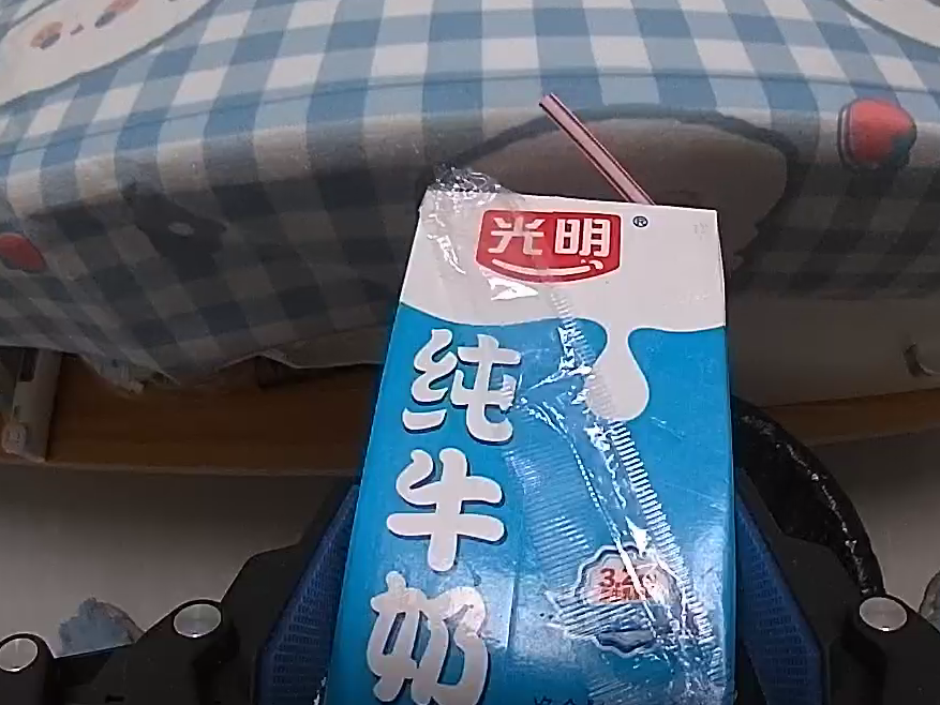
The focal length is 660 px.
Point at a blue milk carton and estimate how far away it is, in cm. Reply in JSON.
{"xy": [539, 567], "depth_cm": 9.9}
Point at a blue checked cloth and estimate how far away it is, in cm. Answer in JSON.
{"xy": [169, 103], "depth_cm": 16.0}
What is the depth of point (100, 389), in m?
0.43
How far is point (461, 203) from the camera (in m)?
0.14
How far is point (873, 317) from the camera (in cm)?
32.7
